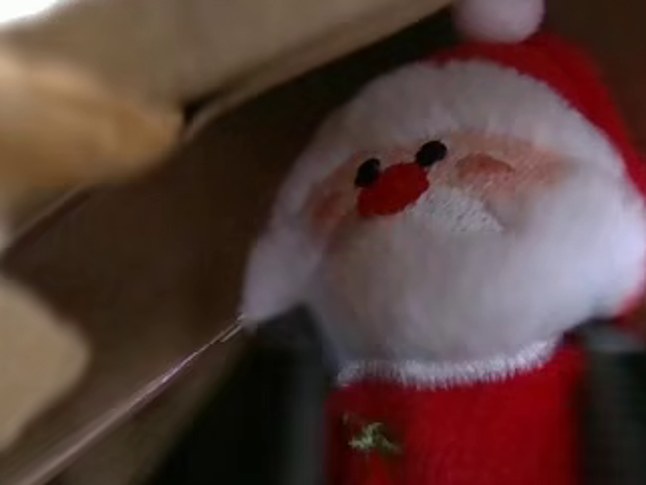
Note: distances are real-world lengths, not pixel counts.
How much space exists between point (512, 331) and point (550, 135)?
25 millimetres

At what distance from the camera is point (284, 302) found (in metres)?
0.10

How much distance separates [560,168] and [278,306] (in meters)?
0.04

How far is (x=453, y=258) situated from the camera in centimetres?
8.6

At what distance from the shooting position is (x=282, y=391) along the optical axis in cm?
8.2

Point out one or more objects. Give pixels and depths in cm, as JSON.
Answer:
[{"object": "red-and-white plush toy", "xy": [437, 218], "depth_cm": 8.8}]

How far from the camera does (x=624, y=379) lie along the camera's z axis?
8.0 cm

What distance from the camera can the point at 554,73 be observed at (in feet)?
0.32

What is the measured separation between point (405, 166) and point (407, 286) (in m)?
0.02

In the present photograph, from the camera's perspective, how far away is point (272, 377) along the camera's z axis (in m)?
0.08

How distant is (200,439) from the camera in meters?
0.08

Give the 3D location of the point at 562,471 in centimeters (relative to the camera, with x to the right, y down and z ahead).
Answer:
(2.5, 2.4, 8.0)

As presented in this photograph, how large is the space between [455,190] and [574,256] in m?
0.01

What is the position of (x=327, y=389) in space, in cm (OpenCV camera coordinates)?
(0.0, 1.6, 8.7)

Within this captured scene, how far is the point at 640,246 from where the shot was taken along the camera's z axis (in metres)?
0.09
